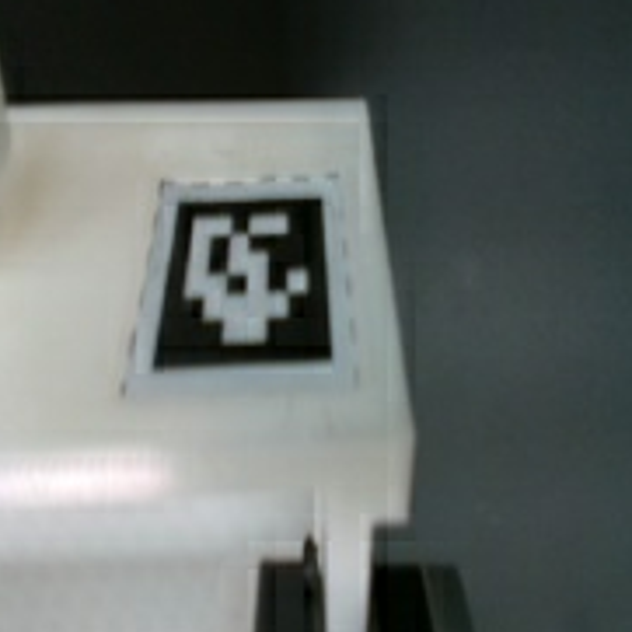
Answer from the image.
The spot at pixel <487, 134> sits 0.113 m from the camera.
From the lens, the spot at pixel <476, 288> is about 0.124 m away.
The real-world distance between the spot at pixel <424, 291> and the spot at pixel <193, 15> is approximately 0.059 m.
